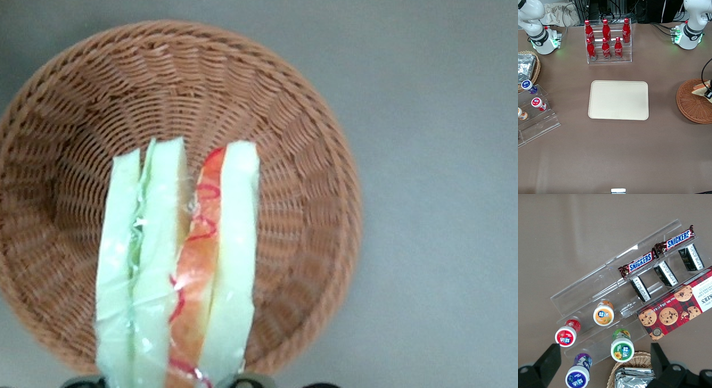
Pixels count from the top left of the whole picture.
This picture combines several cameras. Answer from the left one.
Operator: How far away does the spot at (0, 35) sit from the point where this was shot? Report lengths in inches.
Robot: 14.5 in
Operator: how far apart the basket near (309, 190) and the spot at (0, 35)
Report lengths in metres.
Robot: 0.295 m
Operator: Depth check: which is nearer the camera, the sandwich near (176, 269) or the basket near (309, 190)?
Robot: the sandwich
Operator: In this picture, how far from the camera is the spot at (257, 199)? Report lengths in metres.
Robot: 0.166 m
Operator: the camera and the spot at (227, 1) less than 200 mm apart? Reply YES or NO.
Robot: NO
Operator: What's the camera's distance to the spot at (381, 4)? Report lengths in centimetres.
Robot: 36.3 cm
